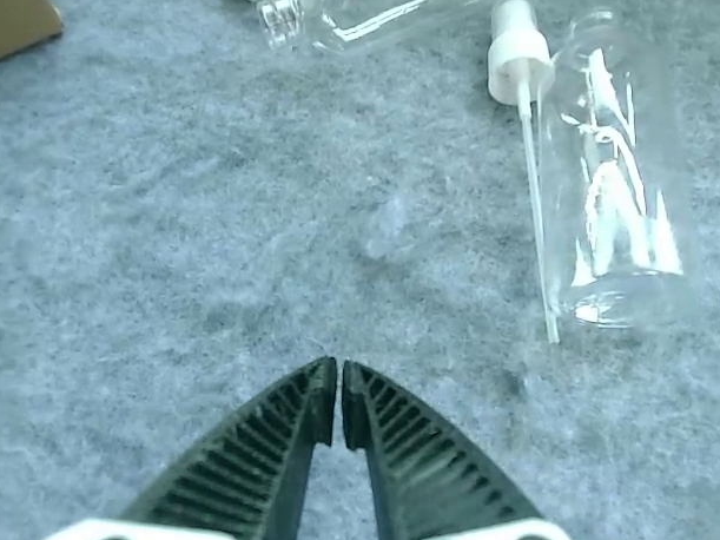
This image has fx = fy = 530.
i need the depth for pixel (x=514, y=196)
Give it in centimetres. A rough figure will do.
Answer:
19 centimetres
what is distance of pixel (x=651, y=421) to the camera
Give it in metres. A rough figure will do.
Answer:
0.15 metres
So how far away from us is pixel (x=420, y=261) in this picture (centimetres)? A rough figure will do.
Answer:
18 centimetres
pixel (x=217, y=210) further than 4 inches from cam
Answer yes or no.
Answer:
Yes
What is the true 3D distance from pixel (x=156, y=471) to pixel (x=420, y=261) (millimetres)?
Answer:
102 millimetres
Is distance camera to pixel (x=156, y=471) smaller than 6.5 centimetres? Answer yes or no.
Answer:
No
